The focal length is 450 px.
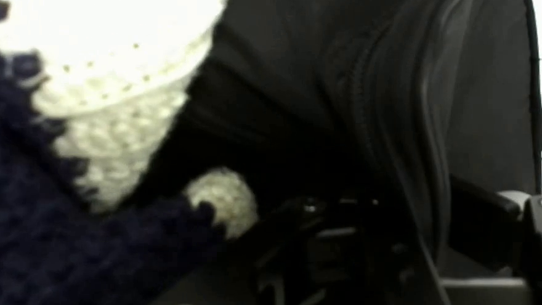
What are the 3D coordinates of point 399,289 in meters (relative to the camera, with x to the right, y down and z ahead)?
(0.024, 0.026, 0.085)

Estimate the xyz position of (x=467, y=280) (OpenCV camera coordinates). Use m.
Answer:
(0.042, 0.027, 0.093)

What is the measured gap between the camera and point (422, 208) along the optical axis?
11.6 centimetres

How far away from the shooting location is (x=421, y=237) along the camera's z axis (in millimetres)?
102

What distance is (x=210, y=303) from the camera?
0.091 meters

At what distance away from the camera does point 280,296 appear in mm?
104

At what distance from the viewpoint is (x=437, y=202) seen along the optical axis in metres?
0.115

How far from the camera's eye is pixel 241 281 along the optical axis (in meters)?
0.096

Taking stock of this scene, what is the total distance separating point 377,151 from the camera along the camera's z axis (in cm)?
11.7

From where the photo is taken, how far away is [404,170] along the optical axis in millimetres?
115

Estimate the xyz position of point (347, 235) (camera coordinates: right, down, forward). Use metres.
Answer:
(0.020, 0.021, 0.117)

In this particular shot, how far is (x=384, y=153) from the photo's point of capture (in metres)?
0.116
